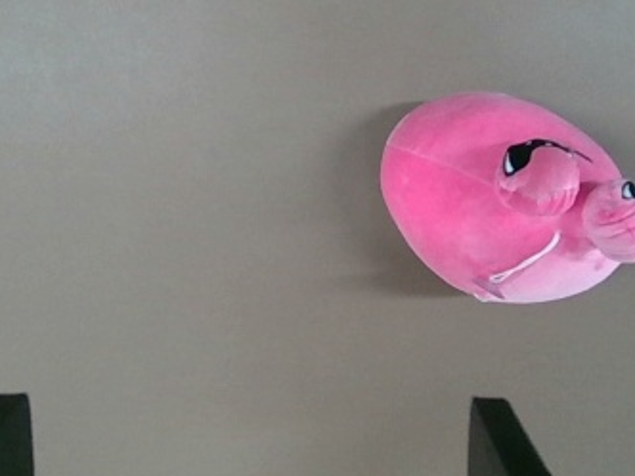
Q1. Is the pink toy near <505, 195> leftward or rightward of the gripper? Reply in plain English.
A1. Easy: right.

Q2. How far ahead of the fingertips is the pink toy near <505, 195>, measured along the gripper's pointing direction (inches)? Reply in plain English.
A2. 12.1 inches forward.

